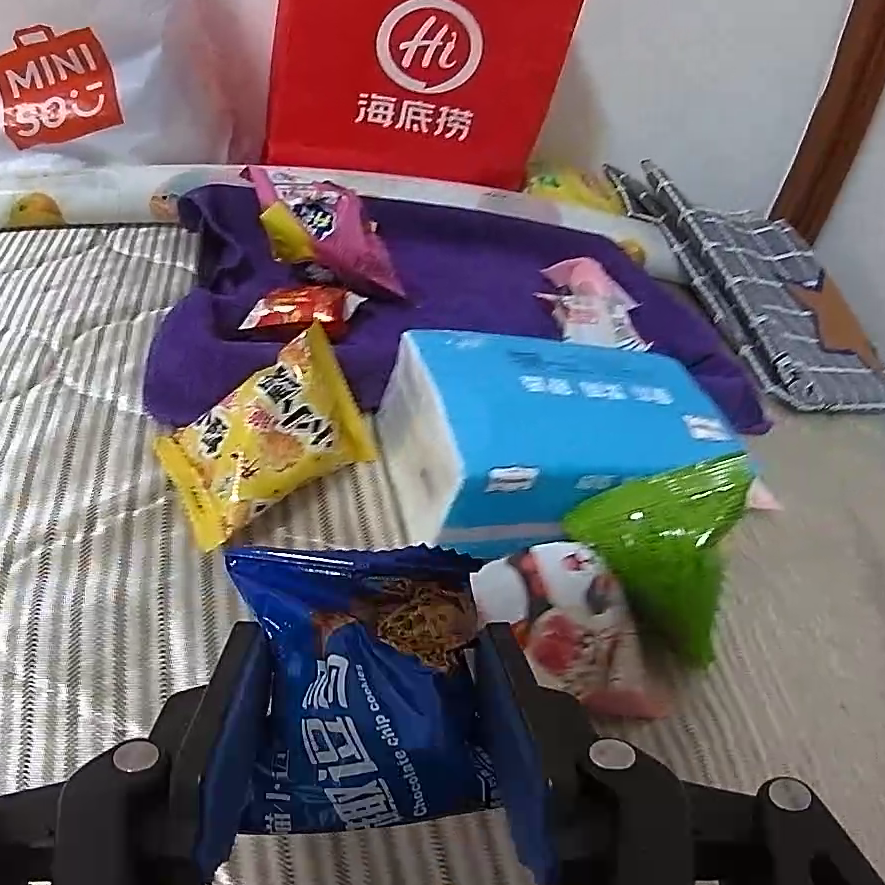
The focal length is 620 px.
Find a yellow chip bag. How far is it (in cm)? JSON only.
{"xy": [290, 426], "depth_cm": 23.1}
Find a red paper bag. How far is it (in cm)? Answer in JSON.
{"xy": [423, 29], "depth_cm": 38.0}
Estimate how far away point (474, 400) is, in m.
0.225
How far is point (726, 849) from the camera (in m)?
0.061
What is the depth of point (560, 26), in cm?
37.7
